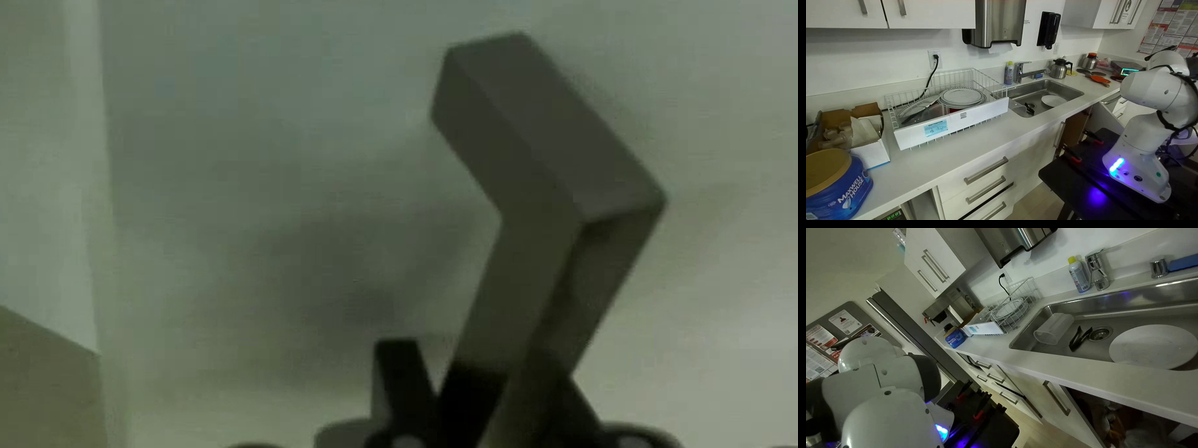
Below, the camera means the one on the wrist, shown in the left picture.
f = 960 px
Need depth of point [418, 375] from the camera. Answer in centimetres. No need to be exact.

15 cm

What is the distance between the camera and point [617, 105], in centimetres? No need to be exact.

17 cm

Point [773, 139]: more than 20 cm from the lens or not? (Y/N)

N

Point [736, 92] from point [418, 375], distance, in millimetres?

71 mm

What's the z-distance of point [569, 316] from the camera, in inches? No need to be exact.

5 in

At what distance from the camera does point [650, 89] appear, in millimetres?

167 mm

